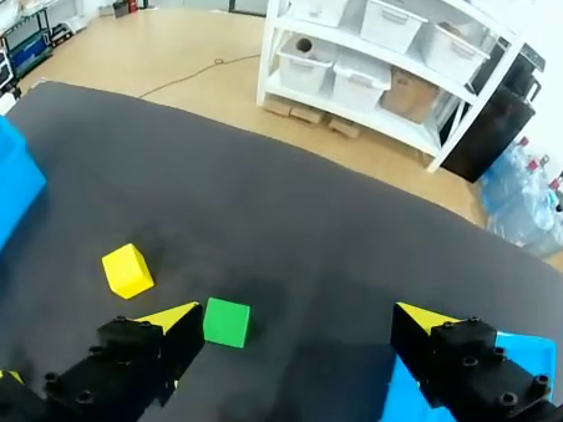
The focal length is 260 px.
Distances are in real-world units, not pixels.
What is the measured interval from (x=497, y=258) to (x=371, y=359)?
22.5cm

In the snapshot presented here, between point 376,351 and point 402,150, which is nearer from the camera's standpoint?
point 376,351

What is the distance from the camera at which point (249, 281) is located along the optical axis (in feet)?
0.689

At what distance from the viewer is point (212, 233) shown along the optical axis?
0.229 m

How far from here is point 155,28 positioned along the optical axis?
2.222 meters

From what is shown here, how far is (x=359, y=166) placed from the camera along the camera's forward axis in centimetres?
134.0

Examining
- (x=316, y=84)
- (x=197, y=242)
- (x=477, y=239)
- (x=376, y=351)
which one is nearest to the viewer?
(x=376, y=351)

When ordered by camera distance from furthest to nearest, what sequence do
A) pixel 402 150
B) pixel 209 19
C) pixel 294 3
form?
1. pixel 209 19
2. pixel 402 150
3. pixel 294 3

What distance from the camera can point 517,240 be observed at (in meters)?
0.996

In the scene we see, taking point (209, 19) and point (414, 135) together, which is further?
point (209, 19)

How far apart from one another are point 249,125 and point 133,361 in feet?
4.804

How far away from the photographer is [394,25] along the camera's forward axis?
87.3 centimetres

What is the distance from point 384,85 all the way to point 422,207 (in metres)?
1.121

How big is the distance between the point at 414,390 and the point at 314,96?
4.722 feet

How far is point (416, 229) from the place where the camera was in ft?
0.850

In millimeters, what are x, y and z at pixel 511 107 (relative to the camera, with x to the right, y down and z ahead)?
(1193, -568, 912)

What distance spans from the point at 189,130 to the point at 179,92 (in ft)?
4.983

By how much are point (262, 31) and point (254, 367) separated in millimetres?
2790

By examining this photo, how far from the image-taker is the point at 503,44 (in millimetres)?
813

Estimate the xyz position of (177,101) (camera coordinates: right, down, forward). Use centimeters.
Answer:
(-67.3, -69.1, 148.2)

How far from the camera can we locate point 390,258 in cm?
23.7

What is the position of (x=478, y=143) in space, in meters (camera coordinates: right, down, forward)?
(1.133, -0.405, 1.180)

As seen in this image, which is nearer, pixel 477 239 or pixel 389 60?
pixel 477 239
